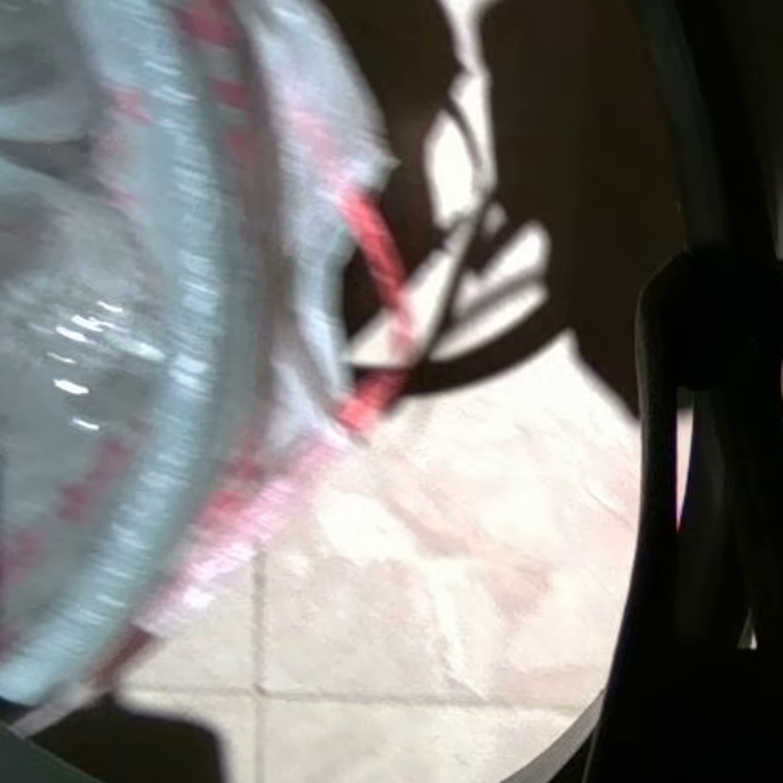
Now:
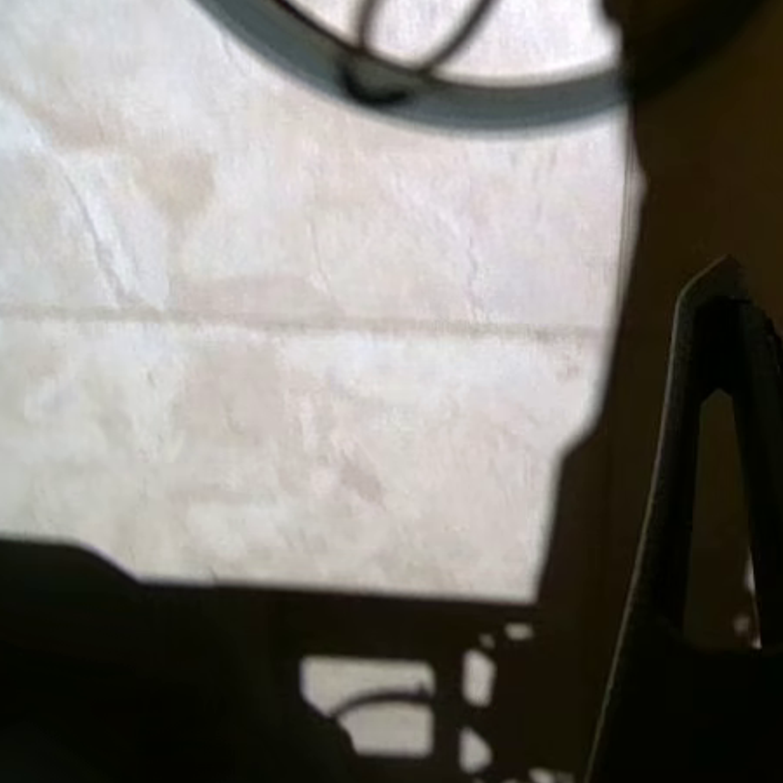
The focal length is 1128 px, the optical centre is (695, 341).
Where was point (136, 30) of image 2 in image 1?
[511, 461]
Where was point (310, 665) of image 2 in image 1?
out of view
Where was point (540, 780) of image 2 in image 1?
out of view
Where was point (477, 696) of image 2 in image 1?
out of view
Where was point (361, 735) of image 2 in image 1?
out of view
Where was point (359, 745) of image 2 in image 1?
out of view
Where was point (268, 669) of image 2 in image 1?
out of view
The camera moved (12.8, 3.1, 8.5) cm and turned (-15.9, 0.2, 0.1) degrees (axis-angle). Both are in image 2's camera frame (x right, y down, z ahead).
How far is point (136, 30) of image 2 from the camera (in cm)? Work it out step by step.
Match in image 1: (511, 461)
Lens distortion: small
Without the rotation = (511, 461) rotated by (15.9, -0.2, -0.1) degrees = (505, 146)
Disparity in x = 505 − 136 = 369 px
Pixels from centre = 505 − 695 = -190 px
Depth = (focal length × move right − pixels from centre × move ahead) ÷ disparity = (1128 × 12.8 − (-190) × 8.5) ÷ 369 = (14438.4 − (-1615)) ÷ 369 = 16053.4 ÷ 369 = 43.5 cm
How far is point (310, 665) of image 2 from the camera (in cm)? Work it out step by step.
Match in image 1: out of view, so can't triangulate
Estimated depth ≈ 59.9 cm
